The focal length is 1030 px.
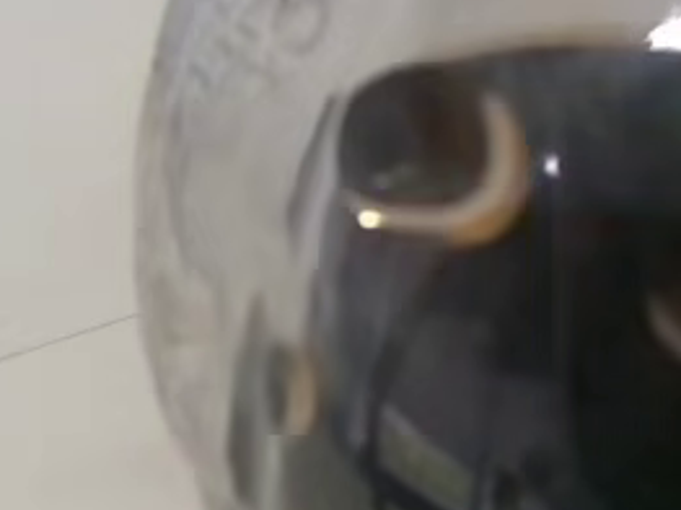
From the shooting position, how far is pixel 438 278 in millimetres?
184

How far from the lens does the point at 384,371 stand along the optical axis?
0.562 feet

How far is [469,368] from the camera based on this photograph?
6.59 inches

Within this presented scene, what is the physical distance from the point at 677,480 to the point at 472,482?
3.0 cm

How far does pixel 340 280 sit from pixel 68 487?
0.274 feet

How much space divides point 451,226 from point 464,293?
0.70 inches

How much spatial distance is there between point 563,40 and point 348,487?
121mm

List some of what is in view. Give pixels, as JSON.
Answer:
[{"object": "dark drink", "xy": [607, 462]}]

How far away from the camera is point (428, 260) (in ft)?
0.618

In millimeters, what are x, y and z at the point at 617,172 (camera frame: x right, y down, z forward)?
(54, -16, 196)

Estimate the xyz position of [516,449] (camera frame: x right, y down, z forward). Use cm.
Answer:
(2.7, 2.9, 15.3)

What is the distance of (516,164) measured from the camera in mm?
203

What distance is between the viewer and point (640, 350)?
164 millimetres

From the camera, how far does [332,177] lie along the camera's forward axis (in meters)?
0.213

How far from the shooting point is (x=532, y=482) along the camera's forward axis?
14.9cm
